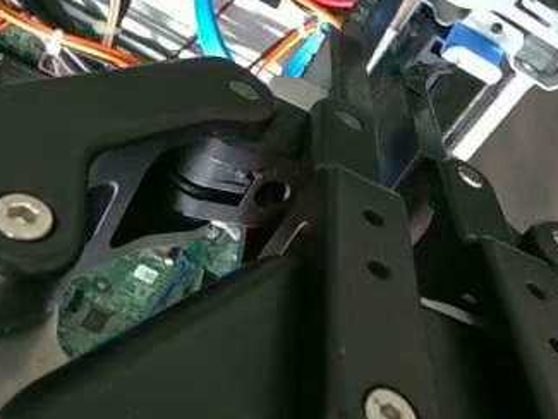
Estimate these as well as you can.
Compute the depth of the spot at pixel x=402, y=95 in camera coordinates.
148 millimetres.
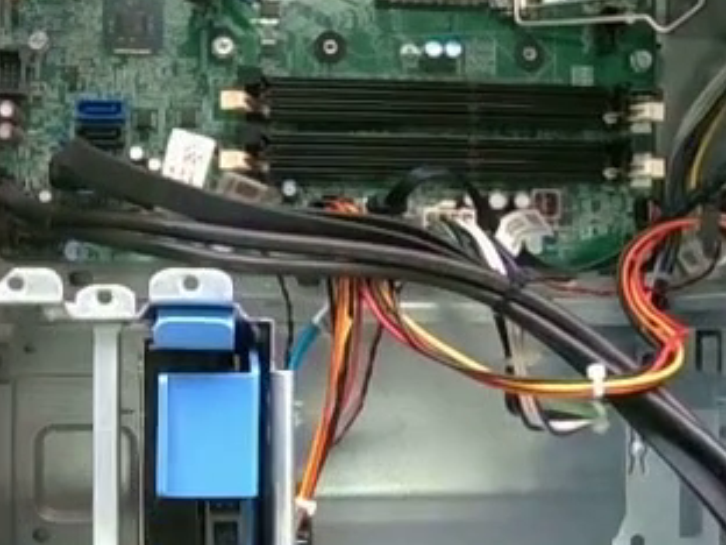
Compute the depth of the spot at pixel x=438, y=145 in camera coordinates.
339 millimetres.
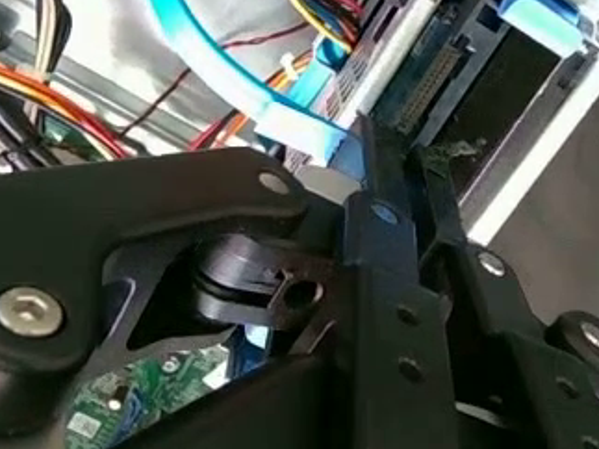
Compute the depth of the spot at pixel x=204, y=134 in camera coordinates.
311 millimetres.
